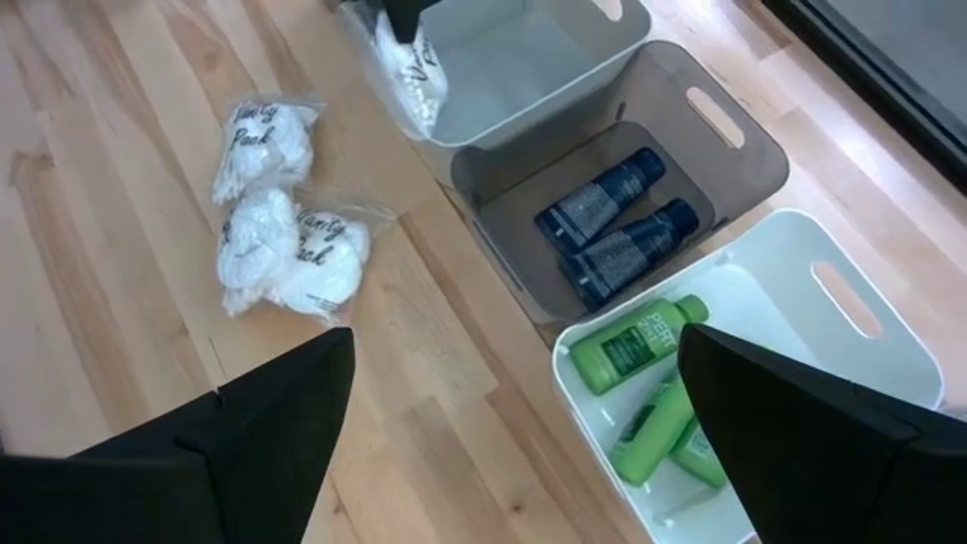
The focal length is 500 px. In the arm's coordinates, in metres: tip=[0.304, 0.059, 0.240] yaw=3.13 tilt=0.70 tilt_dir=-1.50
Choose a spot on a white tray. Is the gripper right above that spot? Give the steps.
White tray: at (760, 289)
Where the gripper would land: (520, 413)
Offset right in the picture ≈ 0.184 m
Offset up in the picture ≈ 0.090 m
Picture right, in the arm's axes = (cos(yaw), sin(yaw)) = (cos(3.13), sin(3.13)) = (-1.000, 0.012)
Picture up, in the arm's axes = (-sin(yaw), cos(yaw)) = (-0.012, -1.000)
Move = offset right * picture right + offset up * picture up = 0.184 * (-1.000, 0.012) + 0.090 * (-0.012, -1.000) = (-0.185, -0.088) m
Goal = tip + move = (0.304, 0.059) + (-0.185, -0.088) = (0.119, -0.029) m
Length of the move = sqrt((-0.185)^2 + (-0.088)^2) = 0.205 m
Lined up (within 0.02 m)? 0.205 >= 0.02, so no
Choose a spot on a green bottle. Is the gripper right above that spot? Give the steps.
Green bottle: at (636, 340)
Where the gripper would land: (520, 413)
Offset right in the picture ≈ 0.079 m
Offset up in the picture ≈ 0.046 m
Picture right, in the arm's axes = (cos(yaw), sin(yaw)) = (cos(3.13), sin(3.13)) = (-1.000, 0.012)
Picture up, in the arm's axes = (-sin(yaw), cos(yaw)) = (-0.012, -1.000)
Move = offset right * picture right + offset up * picture up = 0.079 * (-1.000, 0.012) + 0.046 * (-0.012, -1.000) = (-0.080, -0.045) m
Goal = tip + move = (0.304, 0.059) + (-0.080, -0.045) = (0.224, 0.014) m
Length of the move = sqrt((-0.080)^2 + (-0.045)^2) = 0.092 m
Lined up (within 0.02 m)? 0.092 >= 0.02, so no
